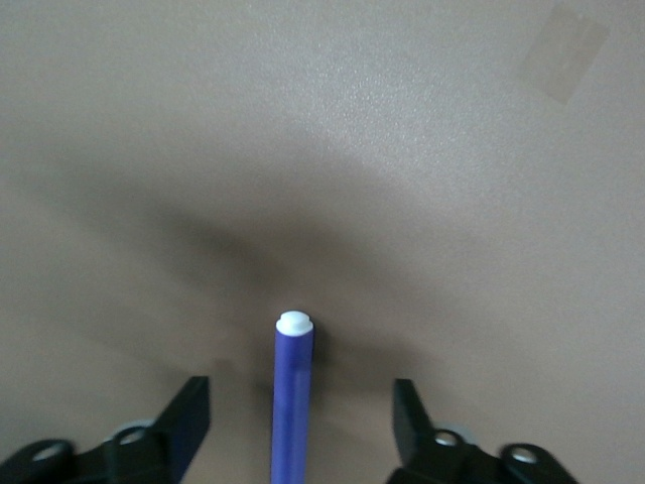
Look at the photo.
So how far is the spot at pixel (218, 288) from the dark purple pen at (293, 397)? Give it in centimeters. That's roughly 5 cm.
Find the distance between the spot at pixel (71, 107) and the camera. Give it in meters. I'd estimate 0.14 m.
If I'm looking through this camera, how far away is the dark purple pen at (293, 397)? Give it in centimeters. Looks like 16 cm.
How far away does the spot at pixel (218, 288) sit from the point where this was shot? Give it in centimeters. About 16 cm from the camera.
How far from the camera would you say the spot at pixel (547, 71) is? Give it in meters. It's 0.14 m away.
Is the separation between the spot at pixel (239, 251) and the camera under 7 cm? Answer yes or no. no
